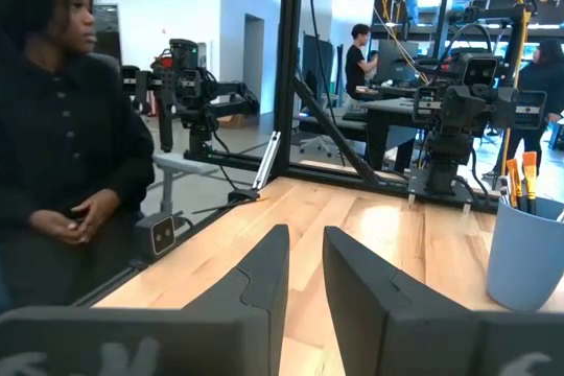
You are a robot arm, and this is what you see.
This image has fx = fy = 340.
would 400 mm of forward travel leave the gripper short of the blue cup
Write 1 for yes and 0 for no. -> 0
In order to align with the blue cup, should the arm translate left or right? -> right
